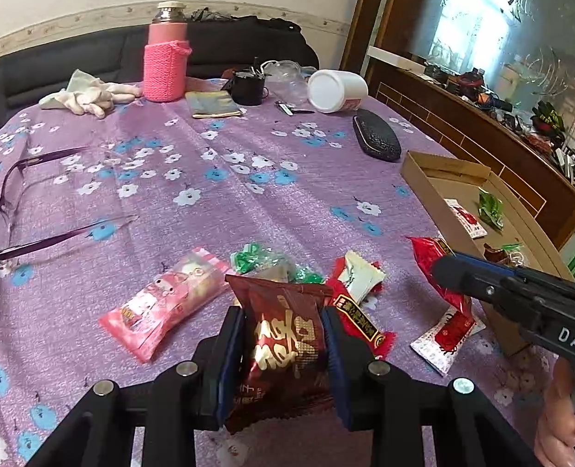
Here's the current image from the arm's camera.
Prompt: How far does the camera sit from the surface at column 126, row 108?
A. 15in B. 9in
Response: A

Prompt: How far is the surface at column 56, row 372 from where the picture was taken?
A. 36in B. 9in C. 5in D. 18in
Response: C

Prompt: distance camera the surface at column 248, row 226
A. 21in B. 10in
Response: B

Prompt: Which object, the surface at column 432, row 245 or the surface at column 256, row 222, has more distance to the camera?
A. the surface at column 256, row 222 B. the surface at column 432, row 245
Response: A

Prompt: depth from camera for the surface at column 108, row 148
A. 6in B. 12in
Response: B

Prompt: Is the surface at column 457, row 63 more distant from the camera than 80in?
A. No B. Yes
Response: A

